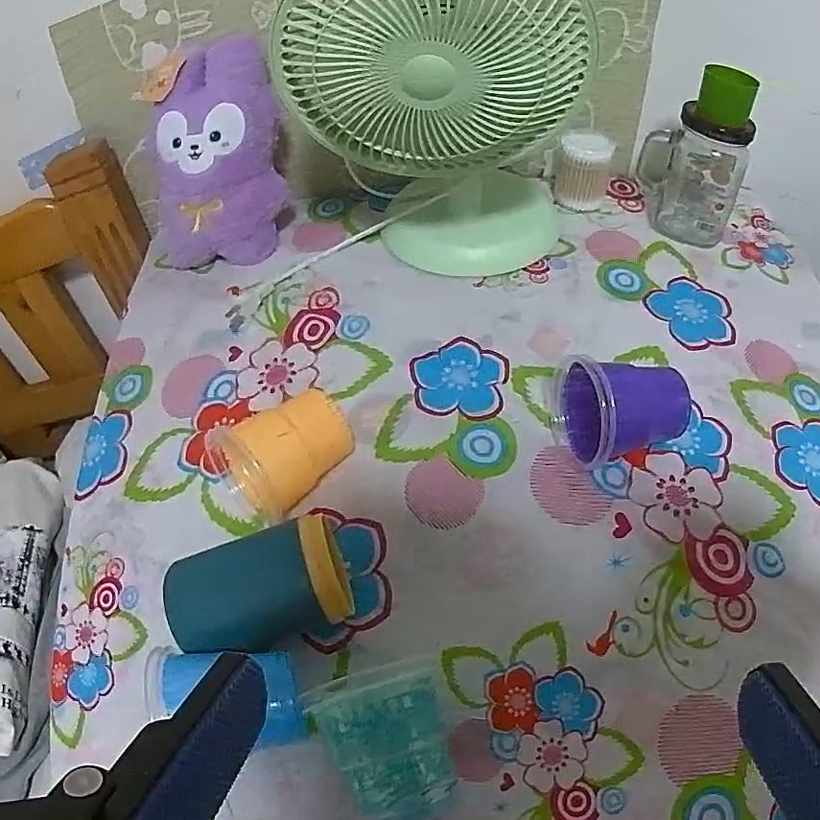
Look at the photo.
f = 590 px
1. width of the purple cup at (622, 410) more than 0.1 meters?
nope
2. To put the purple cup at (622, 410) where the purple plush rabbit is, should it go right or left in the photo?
left
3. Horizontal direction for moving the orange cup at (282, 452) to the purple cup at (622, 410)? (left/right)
right
